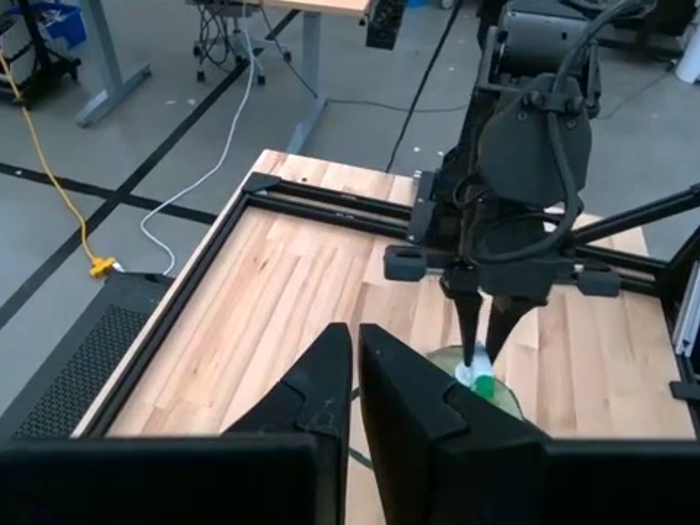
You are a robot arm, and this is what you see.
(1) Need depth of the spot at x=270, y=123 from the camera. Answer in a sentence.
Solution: The camera is 268 cm from the spot at x=270, y=123.
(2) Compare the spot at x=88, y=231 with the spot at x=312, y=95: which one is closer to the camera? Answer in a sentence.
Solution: The spot at x=88, y=231 sits closer.
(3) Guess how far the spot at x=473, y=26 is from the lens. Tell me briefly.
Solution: 389 cm from the camera.
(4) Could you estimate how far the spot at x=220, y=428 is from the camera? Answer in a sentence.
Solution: Its depth is about 59 cm.
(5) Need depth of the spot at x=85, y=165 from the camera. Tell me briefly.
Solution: Roughly 230 cm from the viewpoint.
